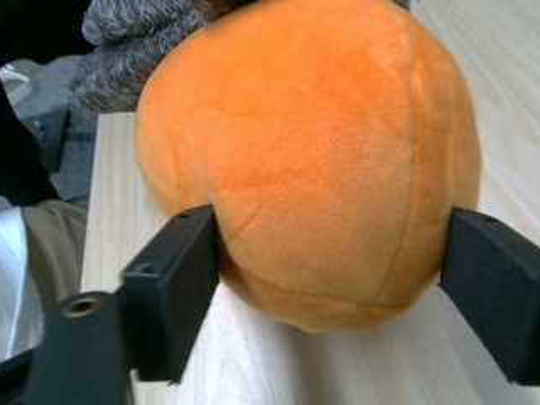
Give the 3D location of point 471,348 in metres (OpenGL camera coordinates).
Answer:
(0.083, -0.060, -0.145)

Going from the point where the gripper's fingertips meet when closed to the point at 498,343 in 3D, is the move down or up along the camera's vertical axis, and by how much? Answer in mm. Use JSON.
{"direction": "down", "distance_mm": 23}

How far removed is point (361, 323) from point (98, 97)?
0.151 metres

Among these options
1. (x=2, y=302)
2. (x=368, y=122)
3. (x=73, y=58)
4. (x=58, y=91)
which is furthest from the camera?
(x=73, y=58)

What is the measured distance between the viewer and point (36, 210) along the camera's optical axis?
0.335 m

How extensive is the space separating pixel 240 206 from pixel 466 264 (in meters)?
0.055

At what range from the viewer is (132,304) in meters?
0.067

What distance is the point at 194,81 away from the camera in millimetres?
102

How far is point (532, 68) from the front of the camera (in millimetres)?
231

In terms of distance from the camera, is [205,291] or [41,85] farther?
[41,85]

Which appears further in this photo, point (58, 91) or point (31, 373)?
point (58, 91)

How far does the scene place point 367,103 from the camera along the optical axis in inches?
3.19

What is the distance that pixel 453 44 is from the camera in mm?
256

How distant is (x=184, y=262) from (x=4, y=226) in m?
0.311

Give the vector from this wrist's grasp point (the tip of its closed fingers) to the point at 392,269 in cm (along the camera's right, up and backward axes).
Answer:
(1.2, -0.9, 2.7)

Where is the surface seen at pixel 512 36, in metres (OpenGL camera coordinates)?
(0.176, 0.121, -0.252)

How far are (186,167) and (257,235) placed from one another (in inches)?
1.13

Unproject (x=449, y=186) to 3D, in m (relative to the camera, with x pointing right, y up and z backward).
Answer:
(0.044, 0.004, -0.087)

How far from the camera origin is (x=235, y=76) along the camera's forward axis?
0.095 meters

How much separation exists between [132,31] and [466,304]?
0.508 feet

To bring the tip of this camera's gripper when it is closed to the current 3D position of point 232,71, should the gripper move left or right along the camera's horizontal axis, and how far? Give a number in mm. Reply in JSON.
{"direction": "left", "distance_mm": 26}

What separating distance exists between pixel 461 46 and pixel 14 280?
36.5cm

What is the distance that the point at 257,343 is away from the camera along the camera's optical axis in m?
0.161

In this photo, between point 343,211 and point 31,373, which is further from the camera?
point 343,211

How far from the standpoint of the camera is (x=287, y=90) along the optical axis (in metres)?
0.087

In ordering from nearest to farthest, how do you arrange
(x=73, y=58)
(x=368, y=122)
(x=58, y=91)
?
(x=368, y=122)
(x=58, y=91)
(x=73, y=58)

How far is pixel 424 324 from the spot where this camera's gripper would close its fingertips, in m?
0.079
